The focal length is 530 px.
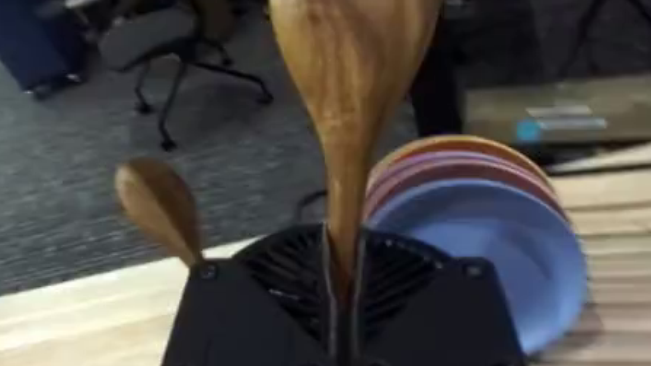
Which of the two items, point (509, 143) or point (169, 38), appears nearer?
point (509, 143)

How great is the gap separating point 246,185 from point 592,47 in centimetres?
154.4

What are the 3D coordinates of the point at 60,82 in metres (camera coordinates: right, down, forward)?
(-1.564, -0.594, 3.182)

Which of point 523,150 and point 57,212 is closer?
point 523,150

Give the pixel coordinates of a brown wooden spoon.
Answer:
[353,32]

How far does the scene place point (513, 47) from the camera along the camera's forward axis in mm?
2371

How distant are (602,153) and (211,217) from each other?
1.42 m

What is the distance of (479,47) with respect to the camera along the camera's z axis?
8.002ft

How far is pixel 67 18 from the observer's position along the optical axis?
341.1 cm

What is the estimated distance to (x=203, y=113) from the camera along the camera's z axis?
2.62 meters

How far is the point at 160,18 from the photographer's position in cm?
229.8

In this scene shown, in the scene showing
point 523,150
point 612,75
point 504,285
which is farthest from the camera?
point 612,75

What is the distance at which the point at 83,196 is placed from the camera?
2.30m

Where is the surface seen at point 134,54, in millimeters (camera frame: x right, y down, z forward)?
(-779, -525, 2197)

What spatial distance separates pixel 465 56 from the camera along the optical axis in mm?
2421

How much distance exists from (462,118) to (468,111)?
40 millimetres

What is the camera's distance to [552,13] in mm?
2491

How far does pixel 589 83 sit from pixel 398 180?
1756mm
